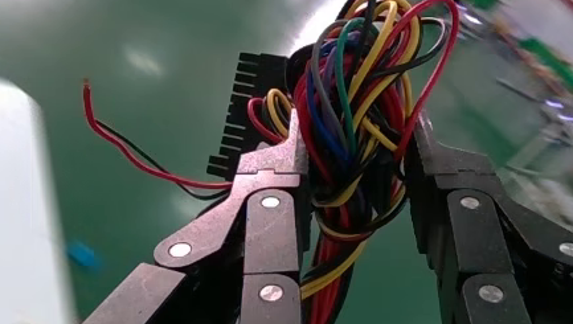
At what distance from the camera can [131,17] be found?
8.720ft

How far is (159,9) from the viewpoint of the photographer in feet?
9.30

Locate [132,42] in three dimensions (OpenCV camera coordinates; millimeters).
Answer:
(-668, -523, 2535)

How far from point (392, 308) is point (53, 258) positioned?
1751 mm

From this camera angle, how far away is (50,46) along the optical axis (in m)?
2.22

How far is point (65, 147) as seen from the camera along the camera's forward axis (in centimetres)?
195.0

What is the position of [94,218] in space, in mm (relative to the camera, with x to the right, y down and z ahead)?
(-588, 172, 1828)

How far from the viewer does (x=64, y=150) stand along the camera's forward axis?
1939mm

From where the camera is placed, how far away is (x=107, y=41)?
95.90 inches

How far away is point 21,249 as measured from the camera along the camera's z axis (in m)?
0.78

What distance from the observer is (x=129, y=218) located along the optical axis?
1.90 meters

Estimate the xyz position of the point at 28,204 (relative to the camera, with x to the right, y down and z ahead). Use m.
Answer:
(-0.359, 0.058, 0.831)

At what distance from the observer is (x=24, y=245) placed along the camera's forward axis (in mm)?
783
